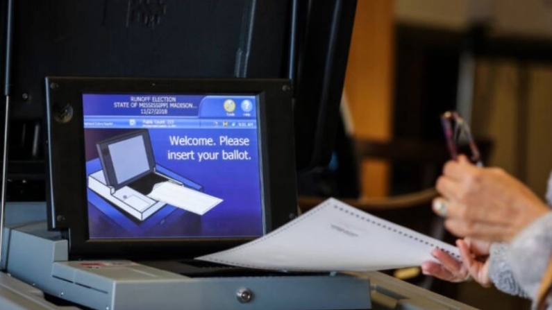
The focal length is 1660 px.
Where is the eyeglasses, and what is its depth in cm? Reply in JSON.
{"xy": [460, 137], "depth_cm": 238.9}
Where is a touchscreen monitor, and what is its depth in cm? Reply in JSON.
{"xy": [173, 165], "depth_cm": 230.0}
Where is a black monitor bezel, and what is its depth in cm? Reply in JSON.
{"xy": [76, 179], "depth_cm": 224.7}
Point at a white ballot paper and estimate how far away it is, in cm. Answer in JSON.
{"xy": [334, 244], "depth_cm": 208.3}
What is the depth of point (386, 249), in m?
2.107
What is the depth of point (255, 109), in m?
2.345
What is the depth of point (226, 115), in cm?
233.3
